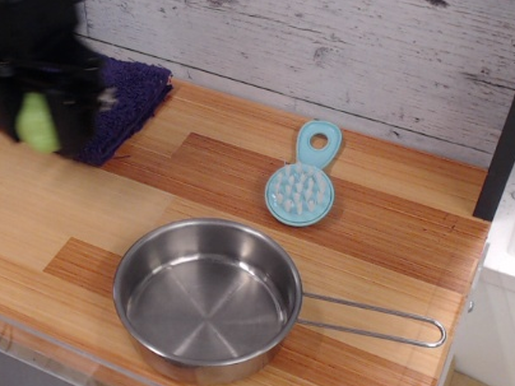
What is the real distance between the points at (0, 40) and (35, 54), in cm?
2.0
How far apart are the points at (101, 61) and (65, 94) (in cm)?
2.8
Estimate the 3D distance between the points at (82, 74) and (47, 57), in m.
0.021
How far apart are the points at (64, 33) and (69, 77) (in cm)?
2.9
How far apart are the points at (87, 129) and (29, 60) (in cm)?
5.9
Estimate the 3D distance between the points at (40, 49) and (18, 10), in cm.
2.7
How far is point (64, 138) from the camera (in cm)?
43.8
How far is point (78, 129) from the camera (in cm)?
44.7
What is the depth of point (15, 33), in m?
0.402
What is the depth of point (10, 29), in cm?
40.2
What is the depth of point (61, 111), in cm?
42.2
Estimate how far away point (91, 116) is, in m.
0.451
